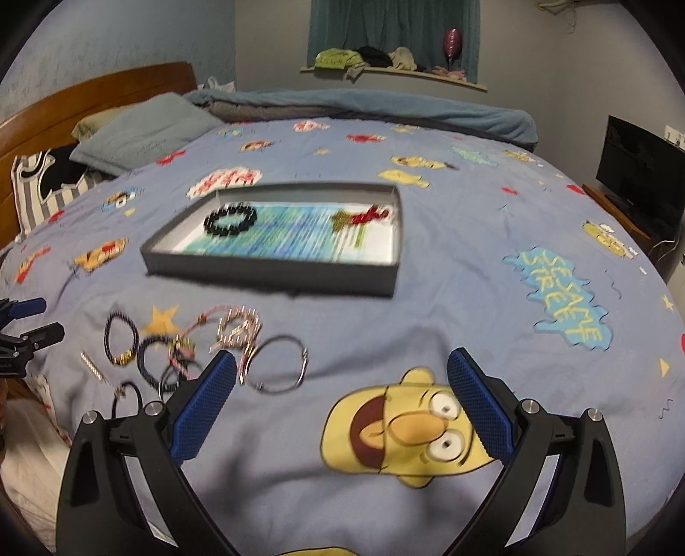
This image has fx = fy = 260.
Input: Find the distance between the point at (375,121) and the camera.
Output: Roughly 1.018 m.
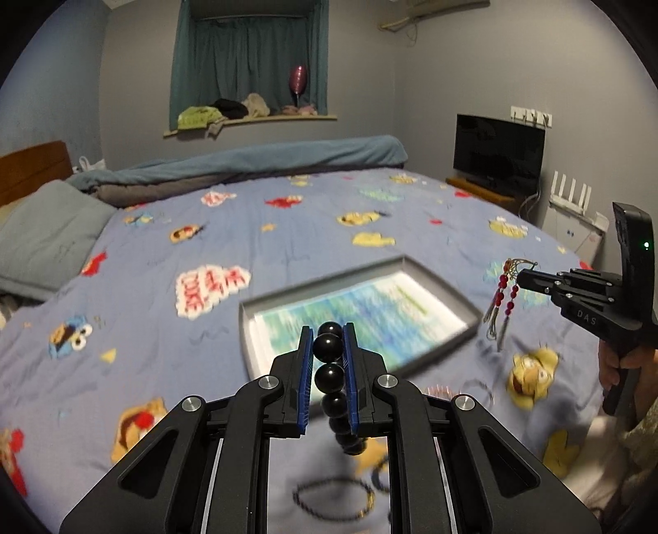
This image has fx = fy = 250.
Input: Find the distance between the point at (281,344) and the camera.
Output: Roughly 0.323 m.
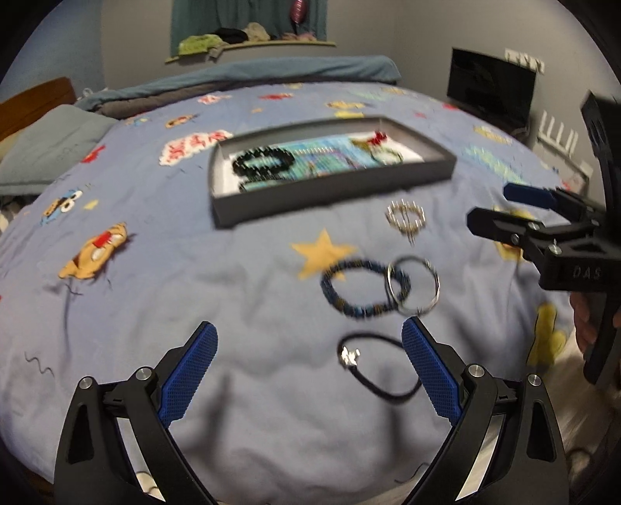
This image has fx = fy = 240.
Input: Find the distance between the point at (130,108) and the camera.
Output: Roughly 0.744 m.
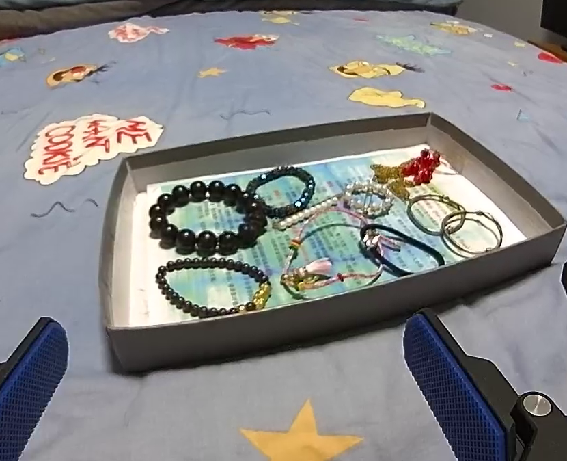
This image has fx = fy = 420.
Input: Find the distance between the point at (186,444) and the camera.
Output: Roughly 0.168 m.
